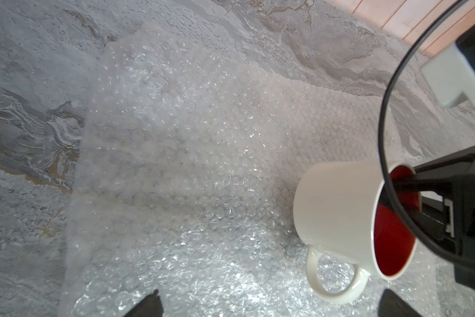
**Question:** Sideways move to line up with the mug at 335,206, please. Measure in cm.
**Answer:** right: 4.9

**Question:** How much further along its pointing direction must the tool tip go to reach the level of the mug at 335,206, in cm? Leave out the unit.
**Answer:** 7.6

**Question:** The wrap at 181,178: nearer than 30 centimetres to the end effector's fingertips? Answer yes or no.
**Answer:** yes

